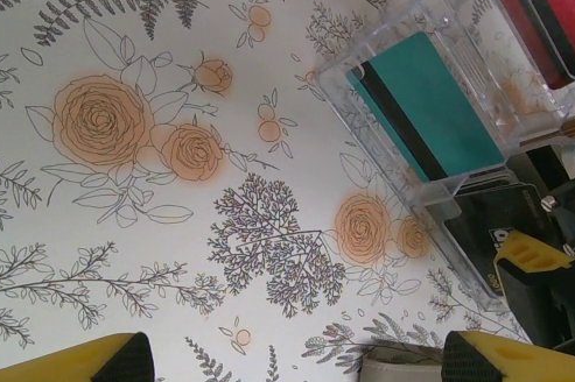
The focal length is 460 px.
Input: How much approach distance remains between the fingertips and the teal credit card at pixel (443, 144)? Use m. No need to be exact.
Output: 0.16 metres more.
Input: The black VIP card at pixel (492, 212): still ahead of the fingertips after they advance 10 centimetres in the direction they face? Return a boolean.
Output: True
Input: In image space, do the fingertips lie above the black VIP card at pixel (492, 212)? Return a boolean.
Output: False.
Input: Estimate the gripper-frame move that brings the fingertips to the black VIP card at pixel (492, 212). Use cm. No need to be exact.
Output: It's 11 centimetres to the right, 5 centimetres down and 16 centimetres forward.
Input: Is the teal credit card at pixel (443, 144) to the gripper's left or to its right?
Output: Right, no doubt.
